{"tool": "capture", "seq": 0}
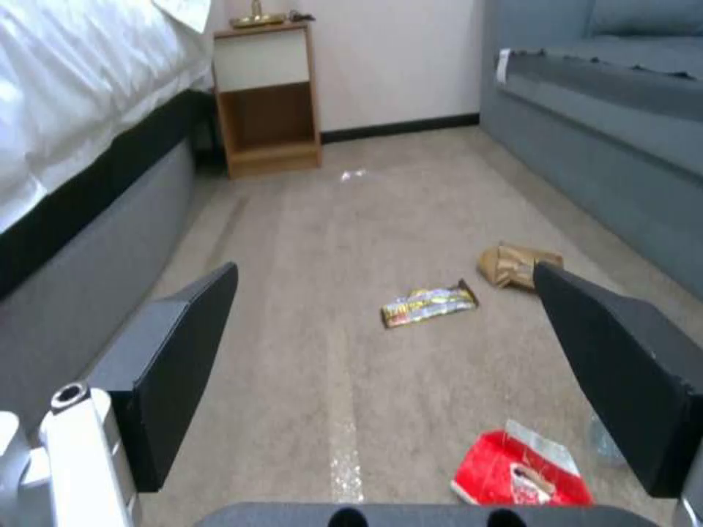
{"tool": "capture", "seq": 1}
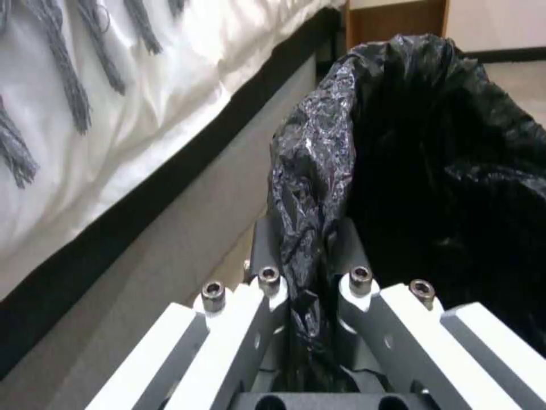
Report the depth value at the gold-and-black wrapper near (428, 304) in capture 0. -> roughly 76.3 centimetres
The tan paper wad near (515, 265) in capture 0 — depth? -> roughly 78.2 centimetres
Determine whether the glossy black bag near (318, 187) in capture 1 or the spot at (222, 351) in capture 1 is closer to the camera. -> the spot at (222, 351) in capture 1
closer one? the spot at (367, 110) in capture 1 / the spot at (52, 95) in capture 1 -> the spot at (367, 110) in capture 1
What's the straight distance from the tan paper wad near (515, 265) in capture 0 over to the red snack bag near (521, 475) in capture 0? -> roughly 42.6 centimetres
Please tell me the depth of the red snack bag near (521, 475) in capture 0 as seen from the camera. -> roughly 43.2 centimetres
